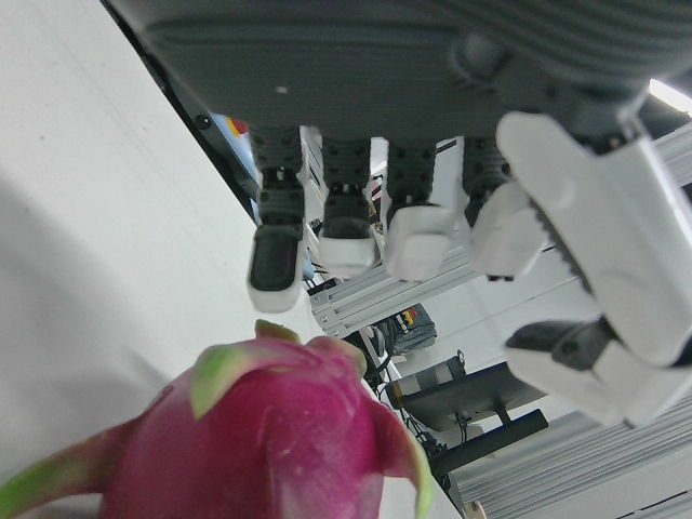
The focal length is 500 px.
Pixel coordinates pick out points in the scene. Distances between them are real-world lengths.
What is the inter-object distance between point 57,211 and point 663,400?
25.4cm

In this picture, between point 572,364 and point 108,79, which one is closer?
point 572,364

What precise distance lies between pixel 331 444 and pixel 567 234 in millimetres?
94

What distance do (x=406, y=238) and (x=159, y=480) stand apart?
118mm

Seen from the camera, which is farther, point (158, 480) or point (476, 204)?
point (476, 204)

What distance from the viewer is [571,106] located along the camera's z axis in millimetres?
80

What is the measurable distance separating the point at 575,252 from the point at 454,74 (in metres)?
0.04

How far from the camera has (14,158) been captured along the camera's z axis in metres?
0.23

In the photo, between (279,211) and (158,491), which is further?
(279,211)

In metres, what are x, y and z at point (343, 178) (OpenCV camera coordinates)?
(-0.002, -0.031, 0.198)

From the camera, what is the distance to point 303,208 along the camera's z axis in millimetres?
182

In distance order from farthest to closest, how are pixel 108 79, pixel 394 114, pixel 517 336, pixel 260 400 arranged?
1. pixel 108 79
2. pixel 517 336
3. pixel 260 400
4. pixel 394 114

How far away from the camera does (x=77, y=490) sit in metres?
0.14

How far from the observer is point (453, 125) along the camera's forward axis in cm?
11.2

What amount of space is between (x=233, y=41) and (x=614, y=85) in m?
0.07

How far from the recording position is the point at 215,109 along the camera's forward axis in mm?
109

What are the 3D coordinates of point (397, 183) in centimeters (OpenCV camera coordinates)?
(1.8, -2.7, 18.5)

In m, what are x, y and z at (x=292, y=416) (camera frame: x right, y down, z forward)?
(-0.015, 0.043, 0.133)

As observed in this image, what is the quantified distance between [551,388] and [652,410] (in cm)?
4.9

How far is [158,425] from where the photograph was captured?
0.14 meters

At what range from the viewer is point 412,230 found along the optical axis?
0.19 meters

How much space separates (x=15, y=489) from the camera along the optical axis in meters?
0.15

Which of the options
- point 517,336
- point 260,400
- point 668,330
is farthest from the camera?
point 517,336
